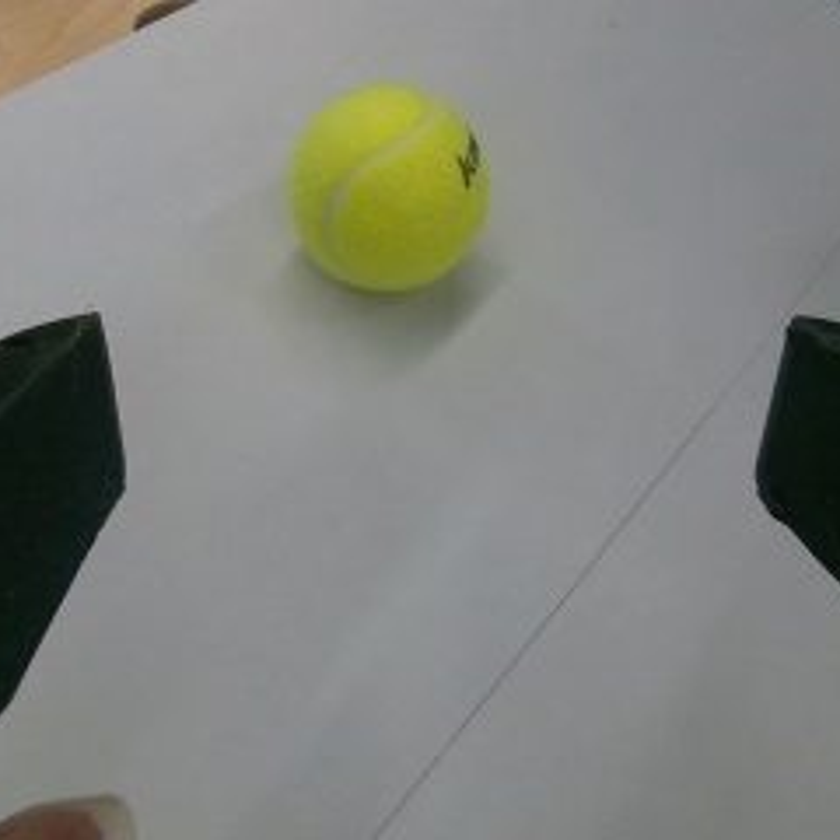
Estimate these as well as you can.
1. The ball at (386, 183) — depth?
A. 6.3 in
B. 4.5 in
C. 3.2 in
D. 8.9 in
D
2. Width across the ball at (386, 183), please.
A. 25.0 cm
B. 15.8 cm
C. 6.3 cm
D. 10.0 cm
C
